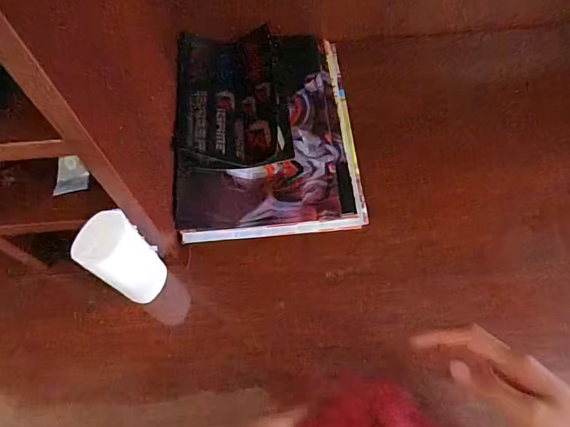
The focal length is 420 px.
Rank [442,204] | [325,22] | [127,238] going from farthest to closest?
[442,204], [325,22], [127,238]

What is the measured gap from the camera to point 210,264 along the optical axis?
1.582 feet

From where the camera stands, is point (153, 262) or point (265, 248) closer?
point (153, 262)

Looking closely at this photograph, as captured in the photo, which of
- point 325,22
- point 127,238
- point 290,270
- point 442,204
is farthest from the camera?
point 442,204

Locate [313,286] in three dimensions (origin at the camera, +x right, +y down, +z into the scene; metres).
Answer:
(0.033, 0.085, 0.488)

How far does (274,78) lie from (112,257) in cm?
32.0

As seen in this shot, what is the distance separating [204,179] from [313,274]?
0.169m

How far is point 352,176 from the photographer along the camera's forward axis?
51.4 cm

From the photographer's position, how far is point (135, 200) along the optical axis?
0.453 meters

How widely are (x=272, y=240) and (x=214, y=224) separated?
0.228ft

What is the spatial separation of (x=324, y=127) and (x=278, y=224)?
144mm

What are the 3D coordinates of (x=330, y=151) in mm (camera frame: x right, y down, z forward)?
(56, -76, 523)

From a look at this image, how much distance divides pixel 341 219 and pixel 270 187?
92 millimetres

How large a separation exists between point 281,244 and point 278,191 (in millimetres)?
64

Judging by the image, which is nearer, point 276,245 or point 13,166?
point 13,166

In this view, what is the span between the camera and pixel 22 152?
385mm

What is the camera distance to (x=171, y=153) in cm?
49.5

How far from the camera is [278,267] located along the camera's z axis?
48.6 cm

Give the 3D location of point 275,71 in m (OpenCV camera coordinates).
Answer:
(-0.013, -0.186, 0.559)

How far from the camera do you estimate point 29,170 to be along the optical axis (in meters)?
0.391

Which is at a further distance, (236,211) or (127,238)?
(236,211)

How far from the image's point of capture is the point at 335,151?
20.67 inches

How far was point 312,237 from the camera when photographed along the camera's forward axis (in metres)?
0.490
